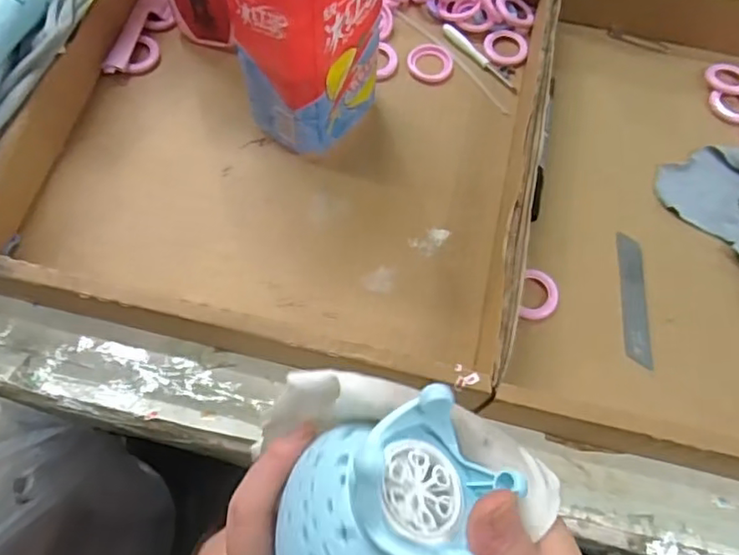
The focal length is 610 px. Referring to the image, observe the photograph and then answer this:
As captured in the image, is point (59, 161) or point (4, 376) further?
point (59, 161)

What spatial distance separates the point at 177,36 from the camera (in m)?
0.506

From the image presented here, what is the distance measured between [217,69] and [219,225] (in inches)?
5.64

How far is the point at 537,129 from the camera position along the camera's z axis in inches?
16.81

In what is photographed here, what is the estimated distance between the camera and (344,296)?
0.426 meters

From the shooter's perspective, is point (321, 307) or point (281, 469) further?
point (321, 307)

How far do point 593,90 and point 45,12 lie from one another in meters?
0.419

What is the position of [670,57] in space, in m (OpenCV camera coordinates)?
(0.258, -0.188, 0.521)

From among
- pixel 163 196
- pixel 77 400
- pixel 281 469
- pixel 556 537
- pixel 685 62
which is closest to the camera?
pixel 556 537

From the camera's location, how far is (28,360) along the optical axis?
0.401 metres

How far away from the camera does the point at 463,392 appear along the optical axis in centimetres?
35.2

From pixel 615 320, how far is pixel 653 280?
0.140ft

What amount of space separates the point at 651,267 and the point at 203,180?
0.335 meters

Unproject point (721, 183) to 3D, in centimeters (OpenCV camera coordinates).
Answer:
(26.8, -7.2, 46.5)

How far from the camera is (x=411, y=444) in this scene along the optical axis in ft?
0.736

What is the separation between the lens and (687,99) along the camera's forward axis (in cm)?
50.3

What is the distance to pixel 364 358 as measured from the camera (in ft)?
1.176

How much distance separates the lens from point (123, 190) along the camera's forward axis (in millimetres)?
447

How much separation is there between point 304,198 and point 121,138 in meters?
0.150

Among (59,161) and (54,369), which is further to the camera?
(59,161)

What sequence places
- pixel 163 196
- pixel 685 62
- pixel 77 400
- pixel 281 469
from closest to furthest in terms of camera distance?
pixel 281 469, pixel 77 400, pixel 163 196, pixel 685 62

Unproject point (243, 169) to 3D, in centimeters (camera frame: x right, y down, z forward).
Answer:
(-9.6, -8.2, 46.4)

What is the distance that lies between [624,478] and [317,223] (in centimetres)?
26.8
